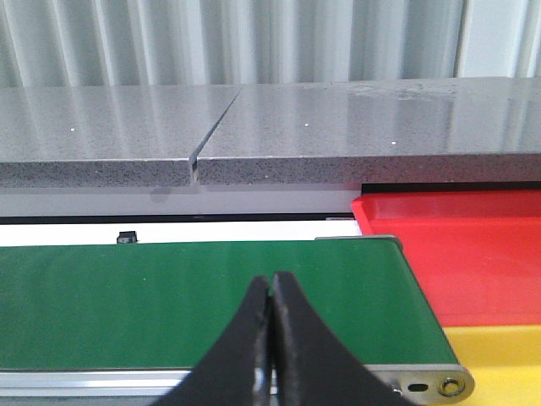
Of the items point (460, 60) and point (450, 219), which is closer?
point (450, 219)

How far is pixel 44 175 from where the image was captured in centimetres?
54.0

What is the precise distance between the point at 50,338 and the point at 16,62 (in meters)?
0.980

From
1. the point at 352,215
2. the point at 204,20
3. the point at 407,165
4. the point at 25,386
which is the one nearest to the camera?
the point at 25,386

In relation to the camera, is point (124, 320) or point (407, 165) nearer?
point (124, 320)

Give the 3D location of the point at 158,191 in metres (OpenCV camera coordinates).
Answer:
(-0.153, -0.003, 0.551)

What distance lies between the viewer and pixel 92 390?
0.817 ft

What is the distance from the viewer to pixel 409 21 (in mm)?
950

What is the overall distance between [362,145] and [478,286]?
21.8cm

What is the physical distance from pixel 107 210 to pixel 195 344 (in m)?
0.361

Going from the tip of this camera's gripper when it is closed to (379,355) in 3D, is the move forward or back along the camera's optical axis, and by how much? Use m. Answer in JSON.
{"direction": "forward", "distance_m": 0.132}

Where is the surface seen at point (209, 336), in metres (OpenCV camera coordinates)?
(-0.041, 0.092, 0.269)

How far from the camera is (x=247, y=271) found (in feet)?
1.092

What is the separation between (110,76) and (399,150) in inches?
30.77

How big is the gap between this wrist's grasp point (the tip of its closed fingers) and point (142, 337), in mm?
187

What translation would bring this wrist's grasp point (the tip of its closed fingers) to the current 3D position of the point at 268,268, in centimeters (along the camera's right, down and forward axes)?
(-0.5, 2.9, 21.8)

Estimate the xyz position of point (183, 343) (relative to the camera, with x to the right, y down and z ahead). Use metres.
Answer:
(-0.057, 0.095, 0.265)

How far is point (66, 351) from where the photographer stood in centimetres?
26.2

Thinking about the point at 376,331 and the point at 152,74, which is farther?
the point at 152,74

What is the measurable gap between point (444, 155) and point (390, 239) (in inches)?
7.23

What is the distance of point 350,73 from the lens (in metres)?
0.984

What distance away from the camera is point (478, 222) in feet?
1.713

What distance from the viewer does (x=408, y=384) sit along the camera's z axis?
0.240 metres

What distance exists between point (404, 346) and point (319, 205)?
30.7 cm

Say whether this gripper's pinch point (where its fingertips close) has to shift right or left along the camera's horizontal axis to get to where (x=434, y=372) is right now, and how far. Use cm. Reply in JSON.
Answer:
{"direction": "right", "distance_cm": 9.1}

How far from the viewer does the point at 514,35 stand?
3.063 feet

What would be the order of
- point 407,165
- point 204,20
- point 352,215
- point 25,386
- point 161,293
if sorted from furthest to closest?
point 204,20 → point 352,215 → point 407,165 → point 161,293 → point 25,386
